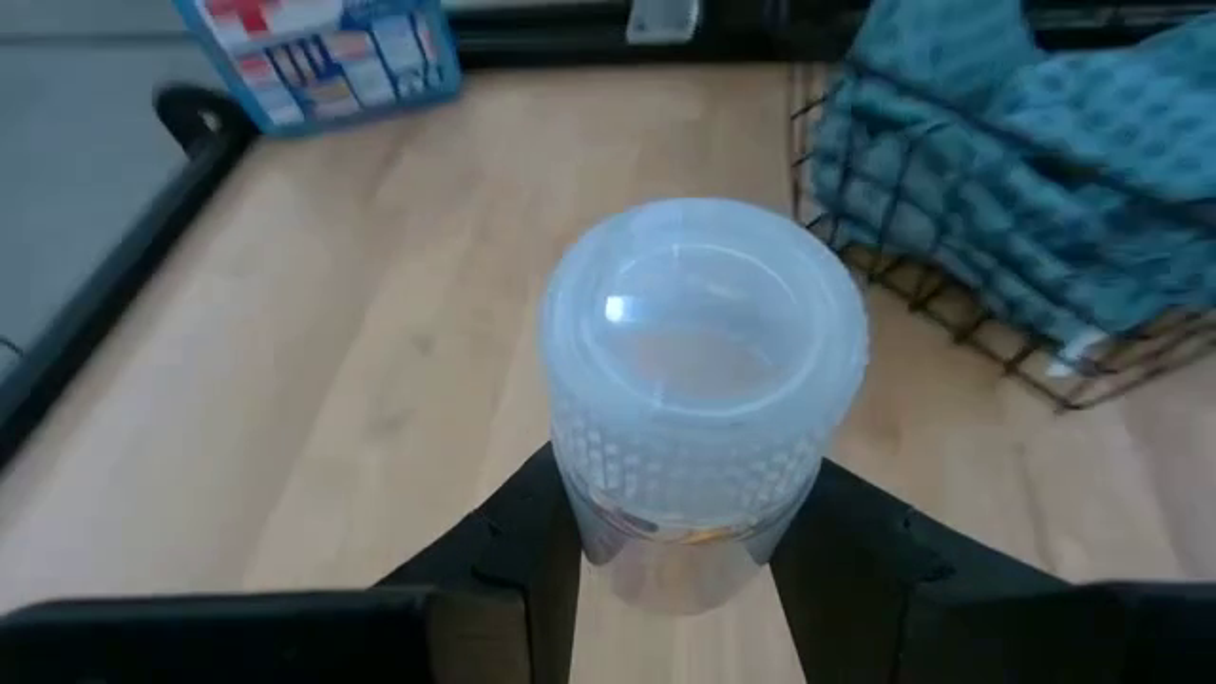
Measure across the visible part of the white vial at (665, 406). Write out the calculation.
Actual span ≈ 3.0 cm
Endpoints: (550, 406), (848, 406)
Span in the image = 848 - 550 = 298 px
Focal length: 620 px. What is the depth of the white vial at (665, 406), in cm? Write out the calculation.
Distance = focal length * actual span / span in the image = 620 * 3.0 / 298 = 6.2 cm
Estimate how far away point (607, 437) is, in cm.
6.0
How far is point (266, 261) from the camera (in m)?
0.392
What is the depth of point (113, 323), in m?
0.370
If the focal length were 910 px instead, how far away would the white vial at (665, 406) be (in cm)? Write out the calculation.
Distance = focal length * actual span / span in the image = 910 * 3.0 / 298 = 9.2 cm
